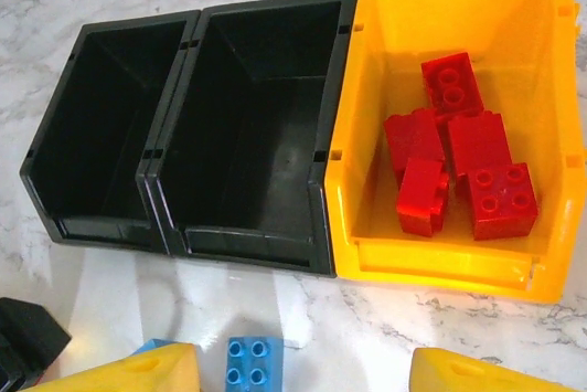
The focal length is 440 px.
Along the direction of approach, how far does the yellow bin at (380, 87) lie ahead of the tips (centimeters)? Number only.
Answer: 23
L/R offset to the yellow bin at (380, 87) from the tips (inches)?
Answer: 2 to the right
